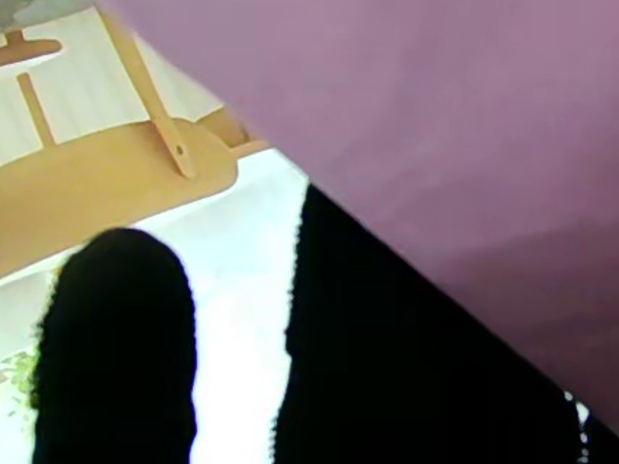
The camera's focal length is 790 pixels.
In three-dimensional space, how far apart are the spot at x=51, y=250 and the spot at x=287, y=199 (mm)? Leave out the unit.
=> 127
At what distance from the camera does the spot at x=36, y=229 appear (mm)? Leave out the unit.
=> 473
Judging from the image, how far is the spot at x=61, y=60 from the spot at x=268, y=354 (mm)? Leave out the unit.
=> 203
